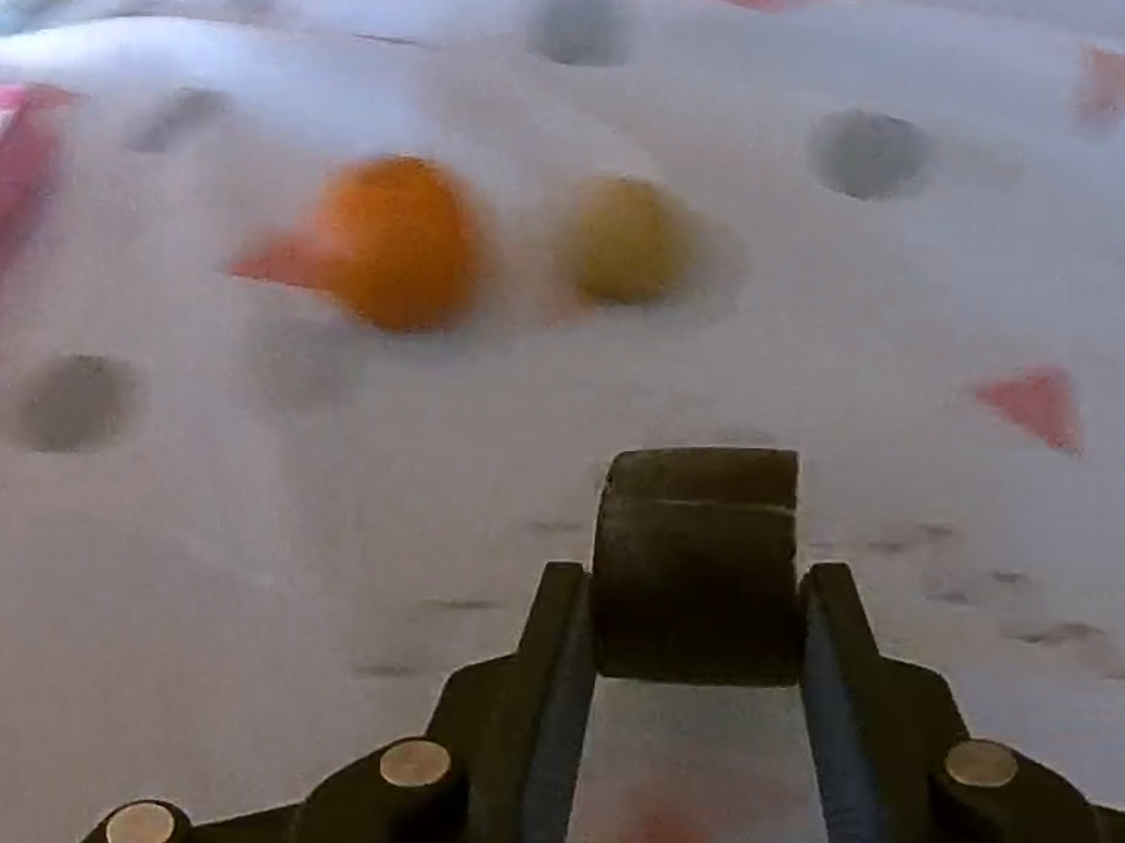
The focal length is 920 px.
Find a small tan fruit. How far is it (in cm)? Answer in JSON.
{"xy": [622, 237], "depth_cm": 20.0}
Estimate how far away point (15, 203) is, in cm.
22.7
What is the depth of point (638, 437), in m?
0.181
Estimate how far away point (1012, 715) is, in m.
0.141
